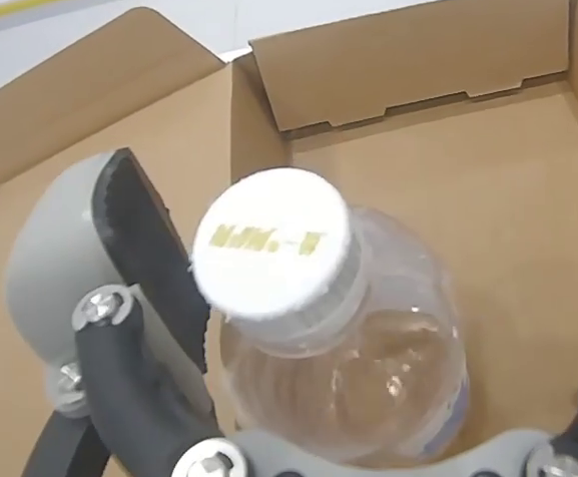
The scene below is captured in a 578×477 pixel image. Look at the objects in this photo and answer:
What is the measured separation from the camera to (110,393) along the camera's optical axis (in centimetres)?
8.5

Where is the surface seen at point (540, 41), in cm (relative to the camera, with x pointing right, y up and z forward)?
(15.8, 12.3, 26.7)

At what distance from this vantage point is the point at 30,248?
10.6 centimetres

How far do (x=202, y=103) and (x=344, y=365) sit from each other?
21.8 cm

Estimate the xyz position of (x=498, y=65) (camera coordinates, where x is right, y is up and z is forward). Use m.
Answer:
(0.134, 0.110, 0.281)

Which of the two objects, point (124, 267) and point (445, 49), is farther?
point (445, 49)

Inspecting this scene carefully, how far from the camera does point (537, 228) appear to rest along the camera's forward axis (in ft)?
0.832

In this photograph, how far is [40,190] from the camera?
34.2 centimetres

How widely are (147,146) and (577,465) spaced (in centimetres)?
28.0

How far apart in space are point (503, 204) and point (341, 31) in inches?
5.63

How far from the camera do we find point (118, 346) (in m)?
0.090

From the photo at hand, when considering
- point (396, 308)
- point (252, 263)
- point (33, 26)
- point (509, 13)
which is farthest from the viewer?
point (33, 26)

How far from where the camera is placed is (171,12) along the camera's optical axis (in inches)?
72.11

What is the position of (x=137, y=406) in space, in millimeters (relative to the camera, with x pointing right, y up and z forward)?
(-23, -25, 83)

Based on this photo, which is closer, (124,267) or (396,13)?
(124,267)

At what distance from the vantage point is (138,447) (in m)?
0.079

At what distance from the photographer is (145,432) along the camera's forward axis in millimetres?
80

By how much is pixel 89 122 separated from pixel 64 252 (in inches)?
10.10

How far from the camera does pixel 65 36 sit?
6.369ft

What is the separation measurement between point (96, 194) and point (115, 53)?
0.742ft

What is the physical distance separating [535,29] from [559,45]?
0.071ft

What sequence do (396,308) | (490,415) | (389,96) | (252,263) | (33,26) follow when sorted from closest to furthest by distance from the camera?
(252,263)
(396,308)
(490,415)
(389,96)
(33,26)
